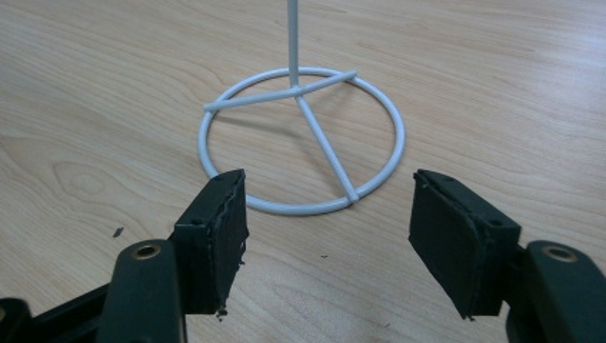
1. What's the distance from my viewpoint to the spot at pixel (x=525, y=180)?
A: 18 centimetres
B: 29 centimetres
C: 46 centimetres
A
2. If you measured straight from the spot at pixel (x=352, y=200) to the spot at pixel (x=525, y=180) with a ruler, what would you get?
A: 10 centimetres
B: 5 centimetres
A
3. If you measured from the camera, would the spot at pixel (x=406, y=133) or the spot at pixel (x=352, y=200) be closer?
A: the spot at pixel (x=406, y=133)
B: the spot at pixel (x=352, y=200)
B
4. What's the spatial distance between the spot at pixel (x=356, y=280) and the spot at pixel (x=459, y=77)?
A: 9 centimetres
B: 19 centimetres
B
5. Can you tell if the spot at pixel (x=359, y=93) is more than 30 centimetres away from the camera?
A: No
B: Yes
A
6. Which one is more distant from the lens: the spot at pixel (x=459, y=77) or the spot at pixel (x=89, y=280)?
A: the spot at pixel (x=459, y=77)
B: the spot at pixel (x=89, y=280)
A
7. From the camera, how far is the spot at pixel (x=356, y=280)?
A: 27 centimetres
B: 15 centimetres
B
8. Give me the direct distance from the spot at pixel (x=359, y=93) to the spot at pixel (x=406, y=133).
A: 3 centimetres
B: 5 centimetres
B
